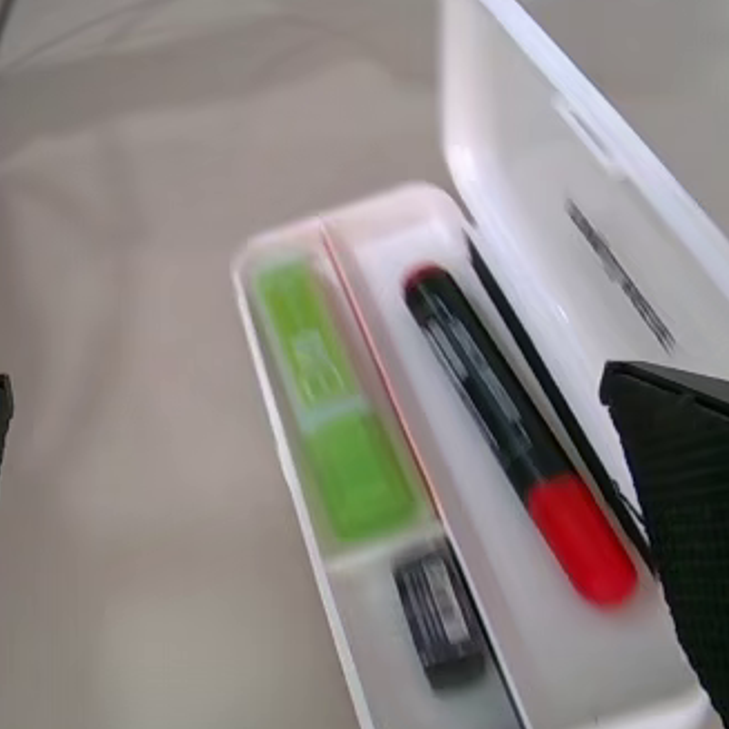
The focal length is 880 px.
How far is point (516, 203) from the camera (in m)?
0.290
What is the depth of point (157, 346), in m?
0.337
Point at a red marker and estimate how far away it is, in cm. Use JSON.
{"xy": [562, 507], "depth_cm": 23.7}
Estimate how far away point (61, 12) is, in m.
0.529
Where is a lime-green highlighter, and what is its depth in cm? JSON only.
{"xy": [368, 496], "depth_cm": 26.3}
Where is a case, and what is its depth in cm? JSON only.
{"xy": [587, 257], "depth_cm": 25.1}
